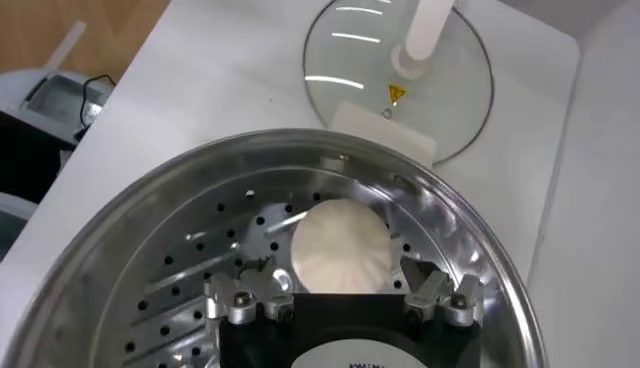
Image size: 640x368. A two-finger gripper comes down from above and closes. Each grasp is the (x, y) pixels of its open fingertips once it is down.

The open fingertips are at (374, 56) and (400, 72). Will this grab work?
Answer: No

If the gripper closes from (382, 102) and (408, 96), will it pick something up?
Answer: Yes

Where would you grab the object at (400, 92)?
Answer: [[379, 87], [406, 104]]

